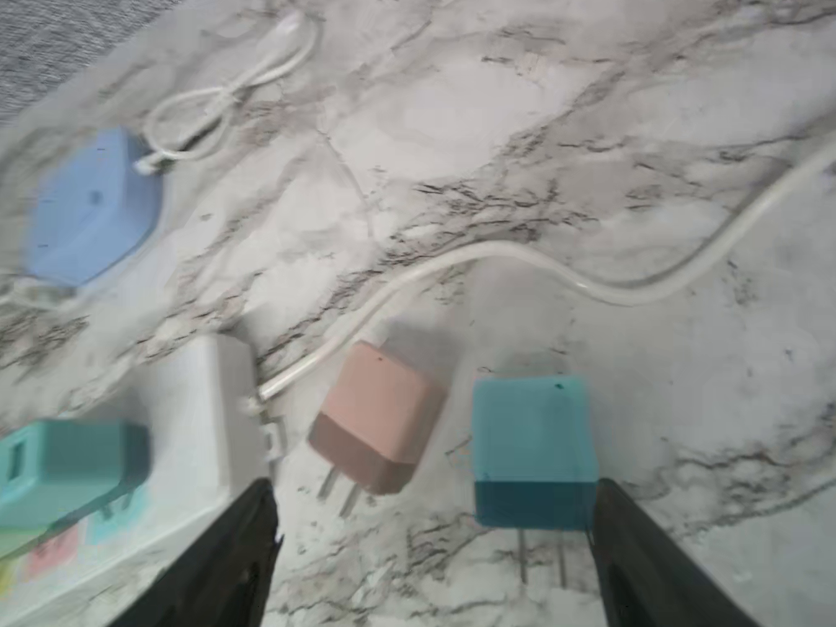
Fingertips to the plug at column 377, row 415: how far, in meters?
~0.08 metres
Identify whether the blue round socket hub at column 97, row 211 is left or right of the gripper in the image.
Left
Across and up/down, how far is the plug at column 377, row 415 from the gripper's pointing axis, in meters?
Left: 0.03 metres, down: 0.04 metres
